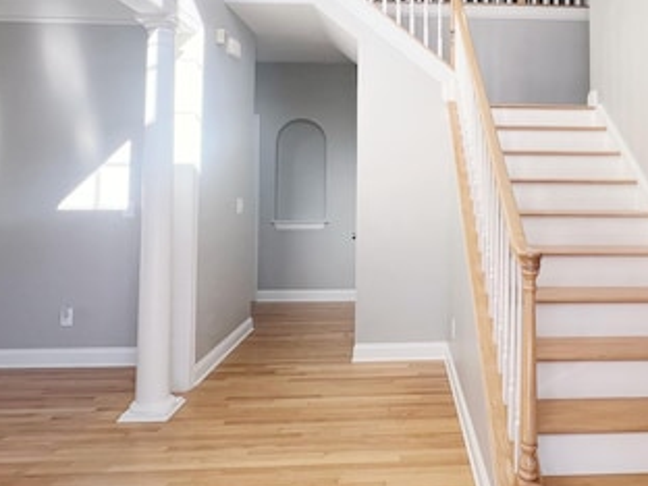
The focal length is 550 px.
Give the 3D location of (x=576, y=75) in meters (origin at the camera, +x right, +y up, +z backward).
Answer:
(2.33, 1.54, -4.62)

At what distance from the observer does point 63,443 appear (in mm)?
3418

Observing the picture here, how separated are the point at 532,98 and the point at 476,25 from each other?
85 centimetres

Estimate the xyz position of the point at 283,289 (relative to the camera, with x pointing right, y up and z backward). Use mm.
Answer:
(-391, -481, -6695)

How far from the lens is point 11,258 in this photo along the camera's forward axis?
4.81m

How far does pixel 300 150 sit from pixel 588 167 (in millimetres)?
3816

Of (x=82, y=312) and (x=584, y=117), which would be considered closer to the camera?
(x=584, y=117)

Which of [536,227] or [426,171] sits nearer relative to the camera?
[536,227]

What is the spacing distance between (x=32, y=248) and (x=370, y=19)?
10.2 feet

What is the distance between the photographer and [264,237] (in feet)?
22.0

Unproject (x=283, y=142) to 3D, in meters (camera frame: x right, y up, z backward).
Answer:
(-0.43, 1.21, -6.59)

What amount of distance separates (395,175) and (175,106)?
1.63m

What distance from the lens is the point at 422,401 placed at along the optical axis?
352 cm

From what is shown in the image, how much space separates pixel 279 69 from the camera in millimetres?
6469

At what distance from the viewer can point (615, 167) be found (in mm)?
3323

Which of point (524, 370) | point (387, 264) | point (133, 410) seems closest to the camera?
point (524, 370)

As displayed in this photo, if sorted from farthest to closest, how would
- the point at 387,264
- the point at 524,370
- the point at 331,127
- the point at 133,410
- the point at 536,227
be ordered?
the point at 331,127 > the point at 387,264 > the point at 133,410 > the point at 536,227 > the point at 524,370

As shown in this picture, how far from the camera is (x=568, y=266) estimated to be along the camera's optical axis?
2803 millimetres

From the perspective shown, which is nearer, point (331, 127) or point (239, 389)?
point (239, 389)

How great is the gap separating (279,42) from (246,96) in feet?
2.93

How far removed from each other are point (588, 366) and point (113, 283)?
3.62m

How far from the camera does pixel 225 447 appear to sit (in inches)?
125

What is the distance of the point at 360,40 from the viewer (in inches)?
165
